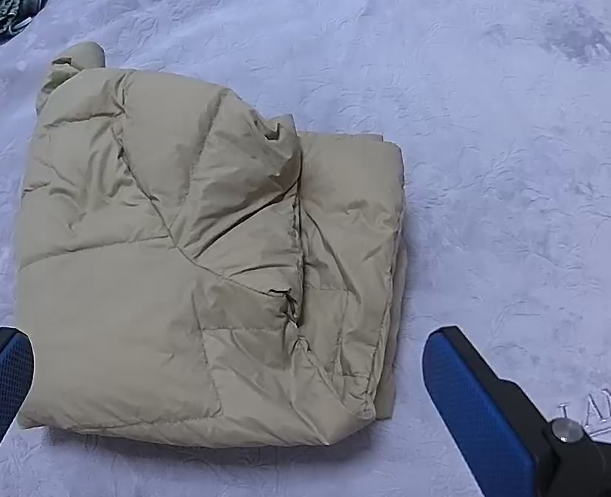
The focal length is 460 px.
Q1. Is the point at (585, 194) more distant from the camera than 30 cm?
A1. yes

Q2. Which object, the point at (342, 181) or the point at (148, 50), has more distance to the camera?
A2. the point at (148, 50)

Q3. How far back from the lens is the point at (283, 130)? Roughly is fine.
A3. 35 cm

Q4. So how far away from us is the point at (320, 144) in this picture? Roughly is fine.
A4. 38 cm

